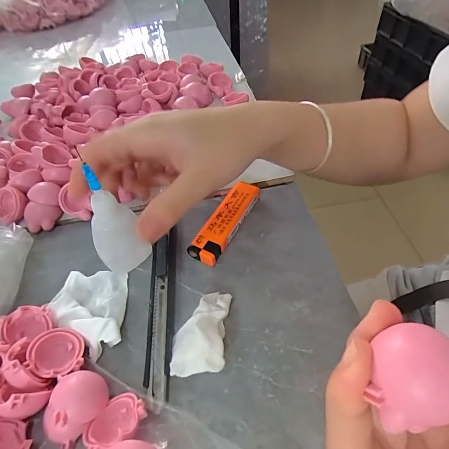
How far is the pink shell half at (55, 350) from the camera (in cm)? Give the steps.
Endpoints: (26, 353), (84, 353)
Real size ≈ 3.5 cm
Apparent size = 84 − 26 = 58 px
Focal length ≈ 320 px
Distance from the camera = focal length × real size / apparent size = 320 × 3.5 / 58 = 19.3 cm
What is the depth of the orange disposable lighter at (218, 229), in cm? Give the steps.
Endpoints: (248, 184), (198, 260)
Real size ≈ 7.2 cm
Apparent size = √((248 − 198)² + (260 − 184)²) = 91 px
Distance from the camera = focal length × real size / apparent size = 320 × 7.2 / 91 = 25.3 cm
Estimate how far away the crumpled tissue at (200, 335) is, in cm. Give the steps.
Endpoints: (205, 294), (197, 374)
Real size ≈ 4.9 cm
Apparent size = √((205 − 197)² + (374 − 294)²) = 80 px
Distance from the camera = focal length × real size / apparent size = 320 × 4.9 / 80 = 19.6 cm
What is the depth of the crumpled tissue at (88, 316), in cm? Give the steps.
Endpoints: (96, 273), (95, 362)
Real size ≈ 5.9 cm
Apparent size = √((96 − 95)² + (362 − 273)²) = 89 px
Distance from the camera = focal length × real size / apparent size = 320 × 5.9 / 89 = 21.2 cm
